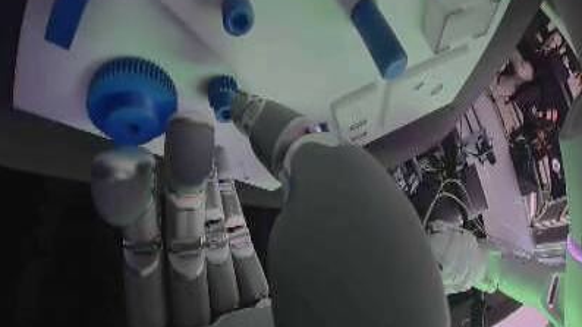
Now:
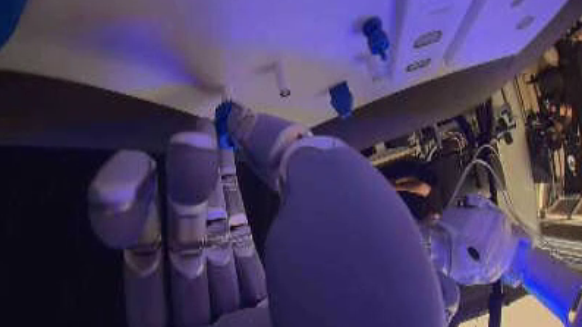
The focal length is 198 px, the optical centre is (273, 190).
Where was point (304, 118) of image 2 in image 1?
hidden
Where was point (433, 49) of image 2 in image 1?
[367, 125]
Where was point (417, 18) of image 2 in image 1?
[346, 118]
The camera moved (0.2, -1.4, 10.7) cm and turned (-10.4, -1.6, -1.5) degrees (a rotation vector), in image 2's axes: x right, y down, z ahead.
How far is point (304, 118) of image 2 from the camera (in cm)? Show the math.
In image 1: hidden, so can't triangulate
Depth by eye ≈ 23.0 cm
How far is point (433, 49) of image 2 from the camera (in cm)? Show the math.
In image 1: (367, 125)
Lens distortion: too large to triangulate
Depth by eye ≈ 11.6 cm
